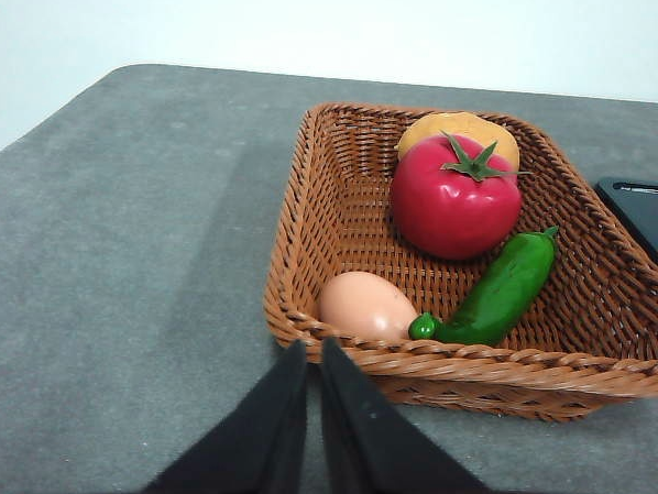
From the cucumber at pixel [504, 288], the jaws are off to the left as seen in the photo.
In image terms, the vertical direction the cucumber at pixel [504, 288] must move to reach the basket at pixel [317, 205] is up.
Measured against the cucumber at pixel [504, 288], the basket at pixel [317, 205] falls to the left in the image.
